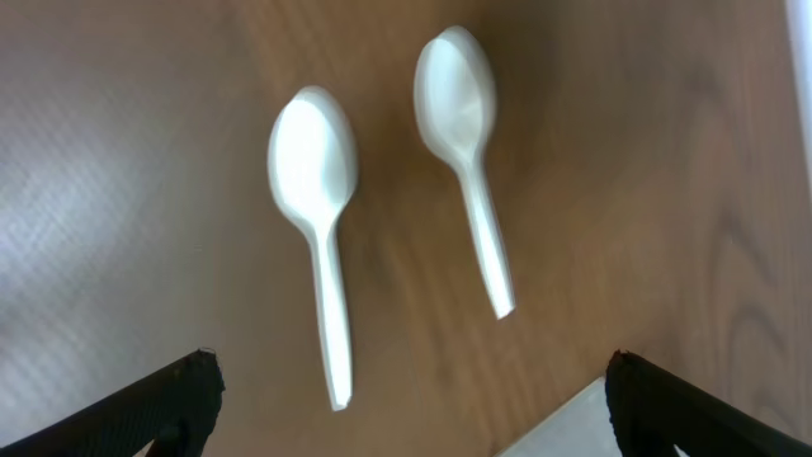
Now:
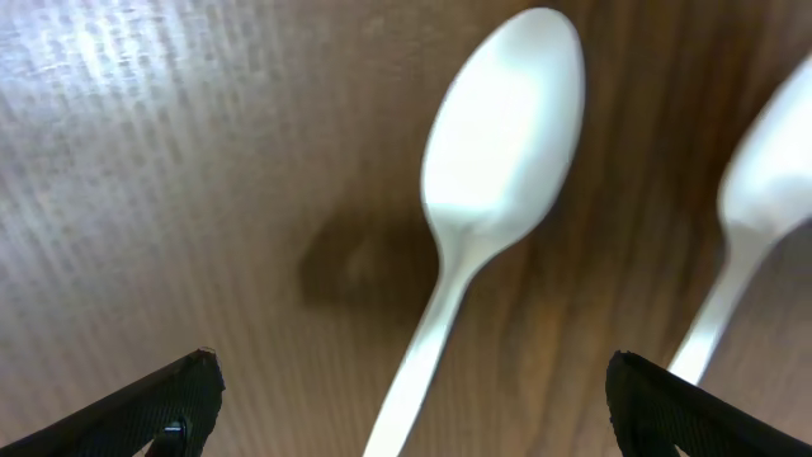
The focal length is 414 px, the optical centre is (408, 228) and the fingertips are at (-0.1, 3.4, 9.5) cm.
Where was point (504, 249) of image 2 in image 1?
[341, 211]
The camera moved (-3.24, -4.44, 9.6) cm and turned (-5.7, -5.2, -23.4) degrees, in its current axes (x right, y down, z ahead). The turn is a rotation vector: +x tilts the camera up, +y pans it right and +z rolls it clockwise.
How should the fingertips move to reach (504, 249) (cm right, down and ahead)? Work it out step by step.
Same point in image 1: (341, 211)
Lens distortion: small
Corrected for the turn = (341, 211) rotated by (5.7, 5.2, 23.4) degrees = (398, 153)
Parallax in x = 398 - 504 = -106 px
Pixels from centre = 398 - 408 = -10 px
Depth = (focal length · move right - pixels from centre · move ahead) / parallax = (414 · (-3.24) - (-10) · 9.6) / (-106) = (-1341.36 - (-96)) / (-106) = -1245.36 / (-106) = 11.7 cm
Right of the camera = (x - centre x) · depth / focal length = (504 - 408) · 11.7 / 414 = 2.7 cm
Down from the camera = (y - centre y) · depth / focal length = (249 - 228) · 11.7 / 414 = 0.6 cm
From the fingertips = (right, down, depth) - fingertips = (2.7, 0.6, 11.7) - (-0.1, 3.4, 9.5) = (2.8, -2.8, 2.2) cm
Is that point where the fingertips would close? no
